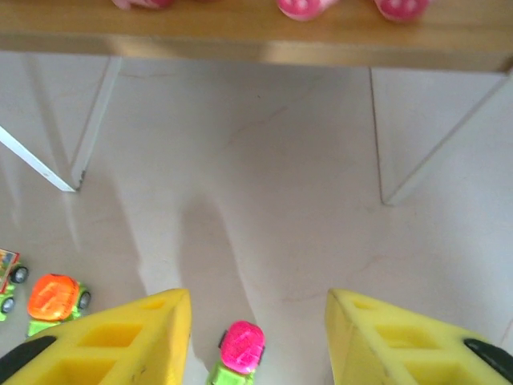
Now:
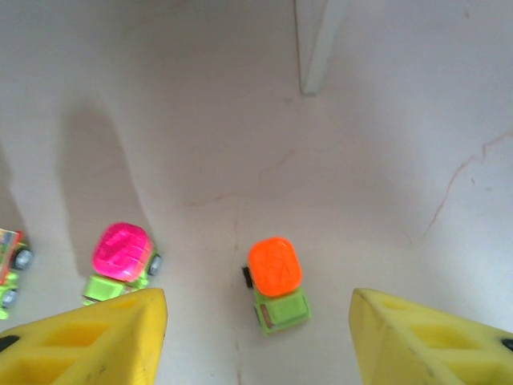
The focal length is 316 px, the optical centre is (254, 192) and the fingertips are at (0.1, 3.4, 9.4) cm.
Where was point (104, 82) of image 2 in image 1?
[214, 182]
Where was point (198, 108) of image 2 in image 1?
[293, 212]
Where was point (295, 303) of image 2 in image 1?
out of view
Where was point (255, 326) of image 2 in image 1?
out of view
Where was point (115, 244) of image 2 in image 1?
[242, 343]
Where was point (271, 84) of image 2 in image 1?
[355, 193]
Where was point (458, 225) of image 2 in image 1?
out of view
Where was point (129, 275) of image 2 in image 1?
[249, 369]
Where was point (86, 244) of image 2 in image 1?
[201, 329]
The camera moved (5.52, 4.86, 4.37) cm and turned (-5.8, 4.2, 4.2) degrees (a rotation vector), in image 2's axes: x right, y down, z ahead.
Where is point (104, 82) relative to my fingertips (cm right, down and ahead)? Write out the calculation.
Same point in image 1: (214, 182)
Lens distortion: small
Corrected for the turn = (214, 182) rotated by (5.8, -4.2, -4.2) degrees = (188, 153)
Shift in x = 188 - 104 = 84 px
Pixels from centre = 188 - 254 = -66 px
Depth = (focal length * move right - pixels from centre * move ahead) / shift = (316 * 5.52 - (-66) * 4.37) / 84 = (1744.32 - (-288.42)) / 84 = 2032.74 / 84 = 24.2 cm
Right of the camera = (x - centre x) * depth / focal length = (104 - 254) * 24.2 / 316 = -11.5 cm
Down from the camera = (y - centre y) * depth / focal length = (82 - 192) * 24.2 / 316 = -8.4 cm
From the fingertips = (right, down, depth) - fingertips = (-11.5, -8.4, 24.2) - (0.1, 3.4, 9.4) = (-11.6, -11.8, 14.8) cm
Between the fingers? no
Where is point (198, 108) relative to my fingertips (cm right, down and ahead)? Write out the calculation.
Same point in image 1: (293, 212)
Lens distortion: small
Corrected for the turn = (293, 212) rotated by (5.8, -4.2, -4.2) degrees = (270, 178)
Shift in x = 270 - 198 = 72 px
Pixels from centre = 270 - 254 = 16 px
Depth = (focal length * move right - pixels from centre * move ahead) / shift = (316 * 5.52 - 16 * 4.37) / 72 = (1744.32 - 69.92) / 72 = 1674.4 / 72 = 23.3 cm
Right of the camera = (x - centre x) * depth / focal length = (198 - 254) * 23.3 / 316 = -4.1 cm
Down from the camera = (y - centre y) * depth / focal length = (108 - 192) * 23.3 / 316 = -6.2 cm
From the fingertips = (right, down, depth) - fingertips = (-4.1, -6.2, 23.3) - (0.1, 3.4, 9.4) = (-4.2, -9.6, 13.9) cm
Between the fingers? no
